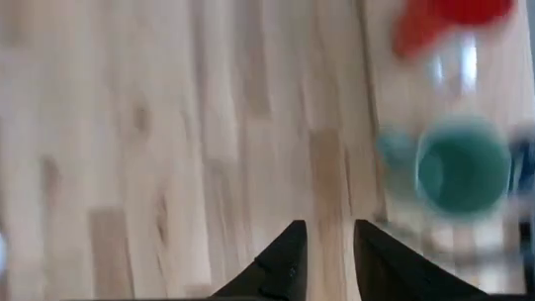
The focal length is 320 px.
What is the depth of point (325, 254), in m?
0.398
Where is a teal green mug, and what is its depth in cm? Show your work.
Pixel: (453, 163)
Endpoints: (388, 180), (512, 157)
Size in pixels = sqrt((512 - 388)^2 + (180 - 157)^2) = 126 px
Physical size ≈ 11.8 cm
Depth = focal length * physical size / size in pixels = 320 * 11.8 / 126 = 30.0 cm
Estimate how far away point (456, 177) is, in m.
0.311
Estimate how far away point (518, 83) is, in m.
0.387
